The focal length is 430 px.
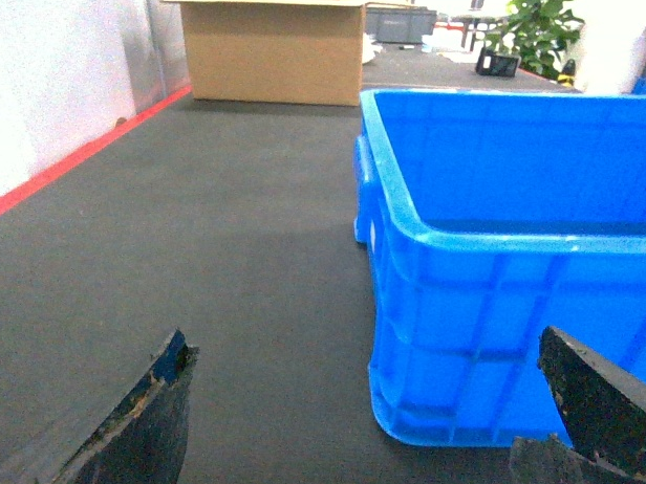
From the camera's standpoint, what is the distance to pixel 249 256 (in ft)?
1.623

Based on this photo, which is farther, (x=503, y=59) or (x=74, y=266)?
(x=503, y=59)

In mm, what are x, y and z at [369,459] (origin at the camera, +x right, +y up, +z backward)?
(32, -148, -284)

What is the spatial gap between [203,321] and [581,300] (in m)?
0.309

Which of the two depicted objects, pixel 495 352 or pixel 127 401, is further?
pixel 495 352

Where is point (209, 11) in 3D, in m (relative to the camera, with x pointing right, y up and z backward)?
(-0.273, 0.557, -1.028)

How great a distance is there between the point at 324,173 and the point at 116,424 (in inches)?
26.80

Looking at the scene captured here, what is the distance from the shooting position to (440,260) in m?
0.202

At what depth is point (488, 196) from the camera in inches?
20.35

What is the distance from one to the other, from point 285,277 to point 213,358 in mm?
131

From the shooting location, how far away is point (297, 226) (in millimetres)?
561

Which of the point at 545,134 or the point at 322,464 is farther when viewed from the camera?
the point at 545,134

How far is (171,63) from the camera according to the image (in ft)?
4.025

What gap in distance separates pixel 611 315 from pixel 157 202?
0.572 m

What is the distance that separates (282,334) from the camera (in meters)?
0.384

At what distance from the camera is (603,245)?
0.192 metres

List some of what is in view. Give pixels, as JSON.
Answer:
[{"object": "brown cardboard carton", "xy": [272, 47]}]

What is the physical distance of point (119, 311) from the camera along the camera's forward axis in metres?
0.408
